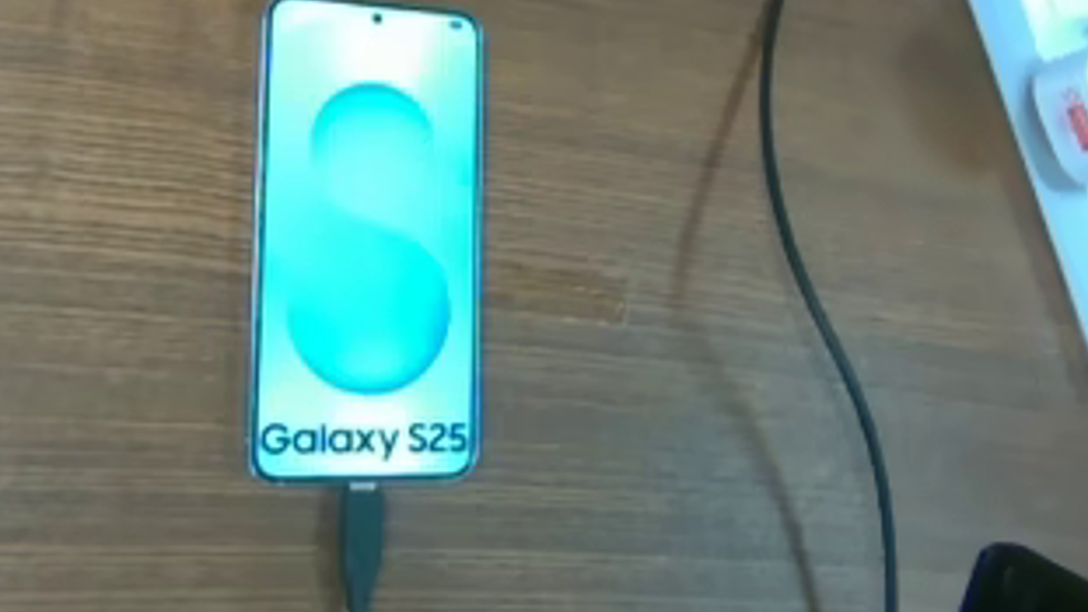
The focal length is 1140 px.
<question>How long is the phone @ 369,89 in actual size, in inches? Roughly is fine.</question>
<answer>6 in</answer>
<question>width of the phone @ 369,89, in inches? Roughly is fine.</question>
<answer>3 in</answer>
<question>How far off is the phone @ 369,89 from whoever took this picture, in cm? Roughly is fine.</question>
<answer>35 cm</answer>
